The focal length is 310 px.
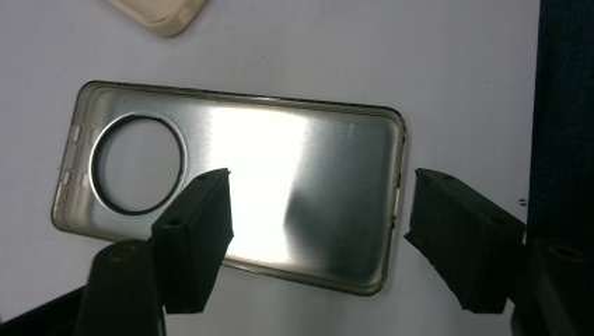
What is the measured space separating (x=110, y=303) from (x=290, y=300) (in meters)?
0.10

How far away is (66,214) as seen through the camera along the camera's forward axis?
0.17m

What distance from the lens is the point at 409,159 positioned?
5.28 inches

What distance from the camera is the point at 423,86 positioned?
5.38 inches

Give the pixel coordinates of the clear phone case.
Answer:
(281, 174)

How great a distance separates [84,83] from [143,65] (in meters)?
0.04

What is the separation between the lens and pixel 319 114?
145 mm

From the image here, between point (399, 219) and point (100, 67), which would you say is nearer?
point (399, 219)

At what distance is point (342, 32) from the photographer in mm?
148

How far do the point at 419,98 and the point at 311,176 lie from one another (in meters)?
0.06

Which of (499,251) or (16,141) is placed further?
(16,141)

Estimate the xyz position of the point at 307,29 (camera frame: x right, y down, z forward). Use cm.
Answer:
(0.5, -7.0, 15.2)

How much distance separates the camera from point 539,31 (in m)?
0.13

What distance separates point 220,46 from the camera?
16.1cm

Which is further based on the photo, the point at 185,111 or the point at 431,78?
the point at 185,111

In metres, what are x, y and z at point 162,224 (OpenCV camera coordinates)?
(-0.028, 0.012, 0.064)

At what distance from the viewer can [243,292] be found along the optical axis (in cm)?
14.2

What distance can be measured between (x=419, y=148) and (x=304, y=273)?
0.08m
